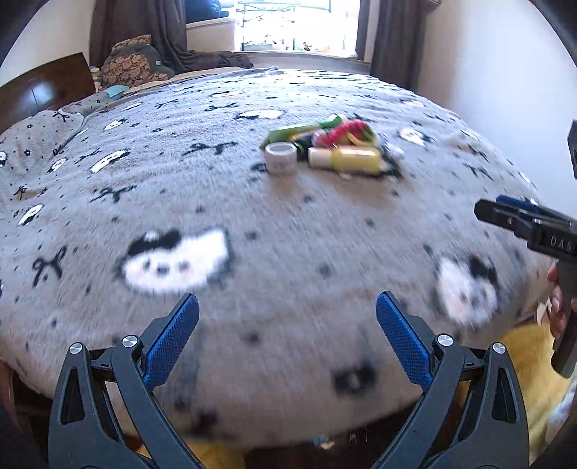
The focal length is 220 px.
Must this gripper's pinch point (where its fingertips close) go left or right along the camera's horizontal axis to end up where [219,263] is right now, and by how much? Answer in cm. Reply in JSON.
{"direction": "left", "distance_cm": 5.0}

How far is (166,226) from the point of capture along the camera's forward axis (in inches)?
6.98

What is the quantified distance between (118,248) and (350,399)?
8.57 inches

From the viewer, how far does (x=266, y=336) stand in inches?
4.87

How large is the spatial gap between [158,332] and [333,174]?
0.223 m

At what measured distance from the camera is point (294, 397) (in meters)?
0.105

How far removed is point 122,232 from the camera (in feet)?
0.556

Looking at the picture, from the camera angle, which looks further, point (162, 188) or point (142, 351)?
point (162, 188)

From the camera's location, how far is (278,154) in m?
0.216

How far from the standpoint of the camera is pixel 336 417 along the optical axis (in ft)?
0.325

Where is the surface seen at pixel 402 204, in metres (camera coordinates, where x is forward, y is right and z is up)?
(0.210, 0.119, 0.029)

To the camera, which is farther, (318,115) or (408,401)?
(318,115)

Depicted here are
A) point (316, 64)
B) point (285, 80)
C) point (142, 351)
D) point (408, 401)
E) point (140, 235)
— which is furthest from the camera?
point (316, 64)

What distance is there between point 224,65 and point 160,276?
1.564 metres

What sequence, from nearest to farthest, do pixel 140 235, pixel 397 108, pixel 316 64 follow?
pixel 140 235
pixel 397 108
pixel 316 64

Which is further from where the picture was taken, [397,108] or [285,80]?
[285,80]

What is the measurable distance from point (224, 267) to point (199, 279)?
0.065ft

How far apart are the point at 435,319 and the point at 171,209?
24.7cm

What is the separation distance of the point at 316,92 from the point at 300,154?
421 mm

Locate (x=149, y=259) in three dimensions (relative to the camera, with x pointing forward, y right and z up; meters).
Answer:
(0.152, -0.112, -0.021)

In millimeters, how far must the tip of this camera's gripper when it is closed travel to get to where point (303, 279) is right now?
21

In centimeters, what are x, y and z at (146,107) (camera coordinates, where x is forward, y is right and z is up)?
(50.6, -44.4, 39.0)

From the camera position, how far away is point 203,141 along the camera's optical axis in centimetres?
30.8

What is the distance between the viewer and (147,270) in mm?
145

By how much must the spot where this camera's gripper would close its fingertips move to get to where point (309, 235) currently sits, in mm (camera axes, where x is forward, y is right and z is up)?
(45, 16, 32)

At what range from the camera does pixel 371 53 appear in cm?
123.2

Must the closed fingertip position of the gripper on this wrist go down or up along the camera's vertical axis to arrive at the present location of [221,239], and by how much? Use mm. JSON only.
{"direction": "up", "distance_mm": 30}
